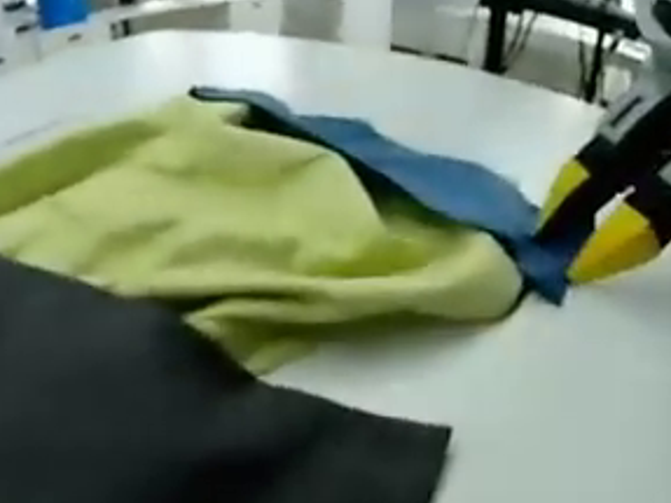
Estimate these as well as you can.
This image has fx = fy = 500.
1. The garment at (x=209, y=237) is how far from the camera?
20.0 centimeters
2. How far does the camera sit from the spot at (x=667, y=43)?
18.7 centimeters
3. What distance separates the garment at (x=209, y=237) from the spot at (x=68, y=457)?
10.5 centimeters
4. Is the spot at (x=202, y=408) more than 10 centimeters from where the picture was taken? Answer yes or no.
yes
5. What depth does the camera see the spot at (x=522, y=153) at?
36.3 centimeters
